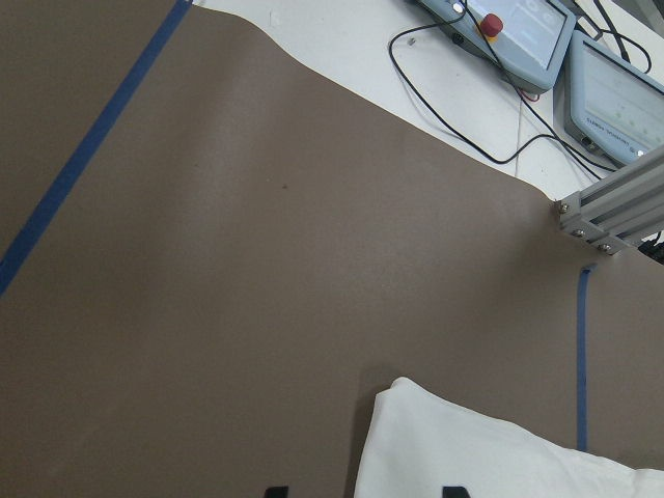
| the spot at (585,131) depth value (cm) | 67.6 |
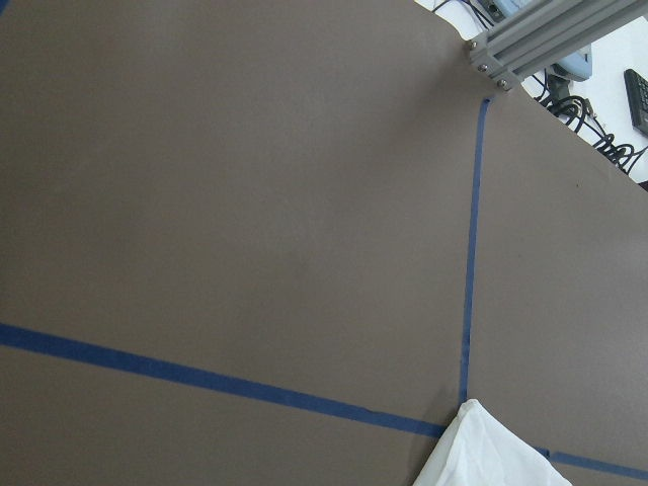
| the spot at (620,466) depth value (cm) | 50.8 |
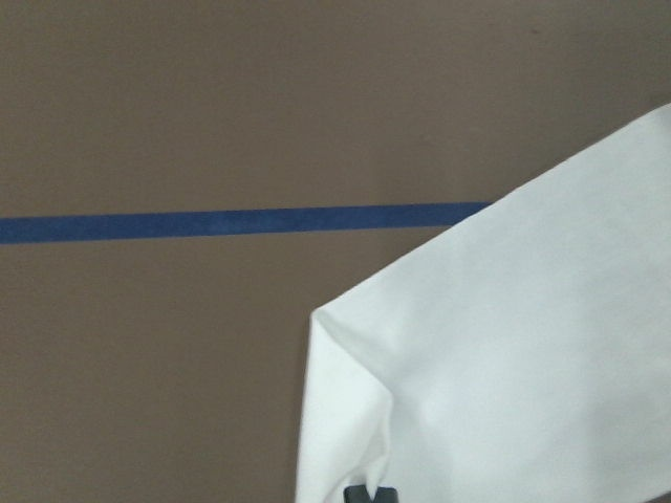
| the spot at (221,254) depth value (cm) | 19.7 |
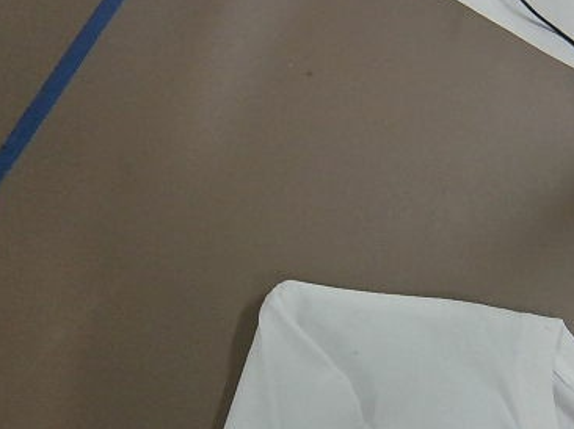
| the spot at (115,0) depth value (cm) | 42.5 |
